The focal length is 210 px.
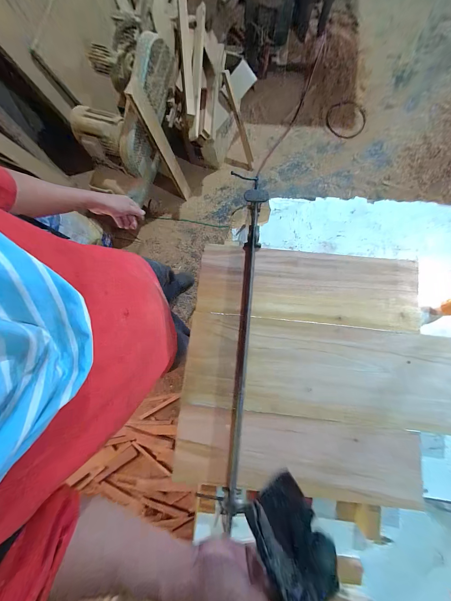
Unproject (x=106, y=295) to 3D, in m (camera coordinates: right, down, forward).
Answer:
(-0.169, -0.007, 0.301)

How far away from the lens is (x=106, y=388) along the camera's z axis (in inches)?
10.53

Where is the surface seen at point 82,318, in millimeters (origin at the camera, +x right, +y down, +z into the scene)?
(-139, 17, 205)

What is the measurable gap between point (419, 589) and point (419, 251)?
2.947 ft

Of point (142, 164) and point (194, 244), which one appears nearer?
point (142, 164)

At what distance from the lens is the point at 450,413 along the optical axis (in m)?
0.528

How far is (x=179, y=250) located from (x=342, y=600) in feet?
5.278

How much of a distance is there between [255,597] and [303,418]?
1.187 feet

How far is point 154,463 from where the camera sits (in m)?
1.268

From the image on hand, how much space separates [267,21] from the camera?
1404 mm

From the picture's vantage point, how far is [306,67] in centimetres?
160.4

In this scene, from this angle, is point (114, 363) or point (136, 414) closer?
point (114, 363)

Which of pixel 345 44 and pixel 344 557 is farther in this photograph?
pixel 345 44

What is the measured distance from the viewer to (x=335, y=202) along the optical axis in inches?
27.26

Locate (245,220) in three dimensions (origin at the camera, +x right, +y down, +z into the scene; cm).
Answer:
(6.8, -26.5, 70.5)

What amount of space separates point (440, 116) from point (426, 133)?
151mm

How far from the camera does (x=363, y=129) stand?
1.526m

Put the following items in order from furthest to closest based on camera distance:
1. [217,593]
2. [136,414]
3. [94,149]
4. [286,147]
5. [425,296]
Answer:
[286,147] → [136,414] → [94,149] → [425,296] → [217,593]

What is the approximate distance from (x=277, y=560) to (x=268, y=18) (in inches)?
96.10

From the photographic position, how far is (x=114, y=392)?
11.03 inches

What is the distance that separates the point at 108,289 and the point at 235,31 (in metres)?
2.383

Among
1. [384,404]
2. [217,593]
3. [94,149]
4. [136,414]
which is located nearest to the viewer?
[217,593]

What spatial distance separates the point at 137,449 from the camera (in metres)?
1.293
